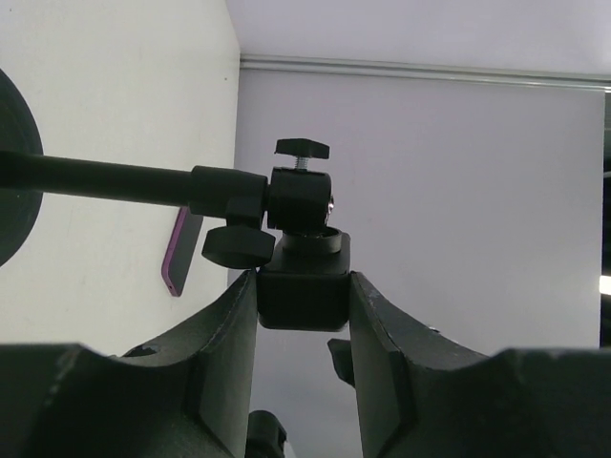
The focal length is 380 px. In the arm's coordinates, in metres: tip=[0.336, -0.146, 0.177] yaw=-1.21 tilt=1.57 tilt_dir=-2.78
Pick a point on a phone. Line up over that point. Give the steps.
Phone: pixel (187, 226)
Spot straight below the gripper: left of the image
Error right in the image: about -0.264 m, after correcting for the viewing angle (in raw pixels, the point is right of the landing spot)
Error up in the image: about -0.247 m
Image right, in the arm's axes = (cos(yaw), sin(yaw)) = (cos(-1.21), sin(-1.21)) = (0.353, -0.936)
Image up, in the arm's axes = (-sin(yaw), cos(yaw)) = (0.936, 0.353)
Move = error right * image right + error up * image up = -0.264 * (0.353, -0.936) + (-0.247) * (0.936, 0.353) = (-0.324, 0.160) m
Goal = tip + move = (0.336, -0.146) + (-0.324, 0.160) = (0.012, 0.014) m
Distance to move = sqrt((-0.324)^2 + 0.160^2) = 0.361 m
Already lined up (within 0.02 m)? 0.361 >= 0.02, so no
